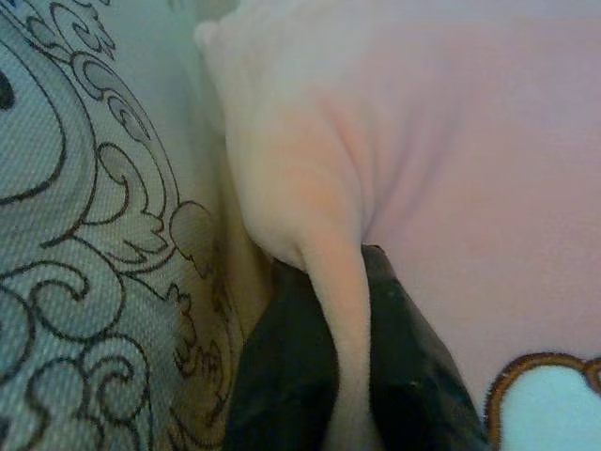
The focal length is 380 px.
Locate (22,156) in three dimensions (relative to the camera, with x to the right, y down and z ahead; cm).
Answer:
(-5.8, -1.4, 7.9)

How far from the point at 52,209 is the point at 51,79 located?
43 millimetres

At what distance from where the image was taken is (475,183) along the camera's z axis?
102 mm

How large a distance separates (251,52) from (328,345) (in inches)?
4.96

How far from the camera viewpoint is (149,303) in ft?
0.288

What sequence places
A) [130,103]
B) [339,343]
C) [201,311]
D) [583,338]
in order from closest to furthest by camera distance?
1. [339,343]
2. [583,338]
3. [201,311]
4. [130,103]

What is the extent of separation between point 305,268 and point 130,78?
0.118 m

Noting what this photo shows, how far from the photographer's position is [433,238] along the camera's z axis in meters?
0.098

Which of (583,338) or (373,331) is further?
(583,338)

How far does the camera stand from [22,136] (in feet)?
0.265

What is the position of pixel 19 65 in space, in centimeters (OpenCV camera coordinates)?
(-6.8, -3.8, 9.1)

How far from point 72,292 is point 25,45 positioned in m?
0.070

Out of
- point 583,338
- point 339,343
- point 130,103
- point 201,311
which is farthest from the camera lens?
point 130,103

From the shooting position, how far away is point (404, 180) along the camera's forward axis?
4.01 inches

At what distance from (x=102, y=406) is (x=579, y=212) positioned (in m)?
0.112

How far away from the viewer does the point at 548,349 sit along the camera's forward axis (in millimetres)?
82

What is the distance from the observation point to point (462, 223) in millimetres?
98

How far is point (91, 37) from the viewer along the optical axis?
0.136 meters

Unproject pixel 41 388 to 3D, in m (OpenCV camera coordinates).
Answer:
(-0.043, 0.027, 0.063)

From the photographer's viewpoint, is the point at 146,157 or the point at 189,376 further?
the point at 146,157

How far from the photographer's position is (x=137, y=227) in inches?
3.88

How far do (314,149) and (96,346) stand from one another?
0.063 m

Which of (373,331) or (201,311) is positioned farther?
(201,311)
